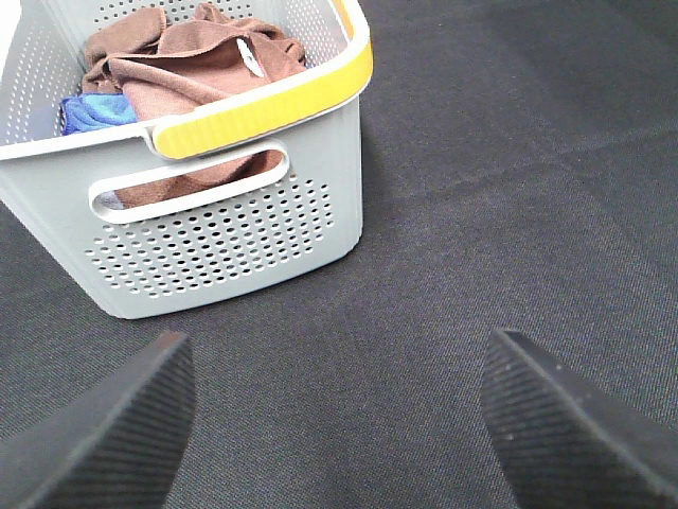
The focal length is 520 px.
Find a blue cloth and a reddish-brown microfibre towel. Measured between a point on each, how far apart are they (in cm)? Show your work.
Blue cloth: at (101, 109), depth ≈ 48.4 cm
Reddish-brown microfibre towel: at (192, 54), depth ≈ 50.3 cm
Offset in the image plane ≈ 9.7 cm
Depth offset = 50.3 - 48.4 = 1.9 cm
Distance = √(offset in the image plane² + depth offset²) = √(9.7² + 1.9²) = 9.9 cm
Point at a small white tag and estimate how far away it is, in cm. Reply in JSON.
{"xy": [251, 55], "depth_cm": 51.4}
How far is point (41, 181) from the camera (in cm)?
29.9
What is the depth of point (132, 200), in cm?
36.6
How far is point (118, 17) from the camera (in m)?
0.579
